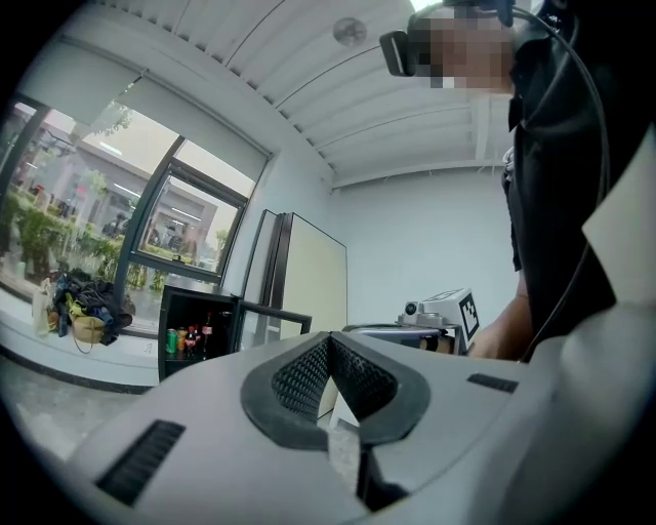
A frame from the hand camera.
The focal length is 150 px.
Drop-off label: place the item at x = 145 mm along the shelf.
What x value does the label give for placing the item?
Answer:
145 mm
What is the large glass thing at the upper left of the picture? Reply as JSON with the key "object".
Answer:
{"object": "window"}
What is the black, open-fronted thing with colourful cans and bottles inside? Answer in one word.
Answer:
Fridge
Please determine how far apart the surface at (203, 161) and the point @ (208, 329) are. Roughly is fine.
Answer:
About 1521mm apart.
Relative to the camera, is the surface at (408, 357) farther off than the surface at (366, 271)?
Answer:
no
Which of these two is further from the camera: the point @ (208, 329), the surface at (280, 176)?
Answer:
Farther: the surface at (280, 176)
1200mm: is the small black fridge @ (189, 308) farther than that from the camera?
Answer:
no
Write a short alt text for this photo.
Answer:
A wide-angle view over a pale gripper in a white room, with a person in dark clothes standing on the right.
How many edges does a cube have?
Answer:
12 edges
